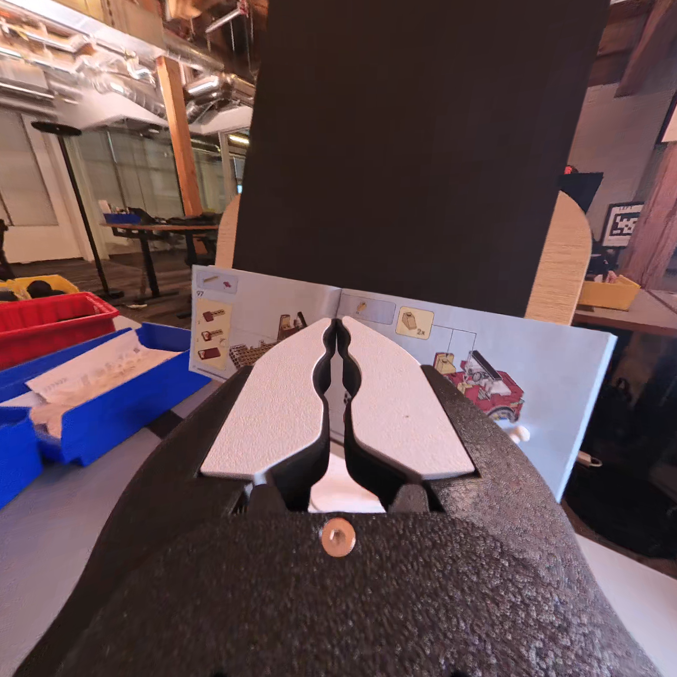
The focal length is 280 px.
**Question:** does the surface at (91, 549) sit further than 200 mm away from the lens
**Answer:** Yep

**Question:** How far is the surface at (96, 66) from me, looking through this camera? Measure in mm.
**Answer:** It's roughly 3623 mm from the lens.

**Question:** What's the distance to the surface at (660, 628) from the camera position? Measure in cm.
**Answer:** It's about 26.2 cm away.

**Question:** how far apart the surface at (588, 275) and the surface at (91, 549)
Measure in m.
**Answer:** The distance is about 1.791 m.

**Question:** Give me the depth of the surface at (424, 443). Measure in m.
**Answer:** I'd say 0.070 m.

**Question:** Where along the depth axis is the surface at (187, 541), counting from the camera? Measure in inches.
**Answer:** 1.9 in or so.

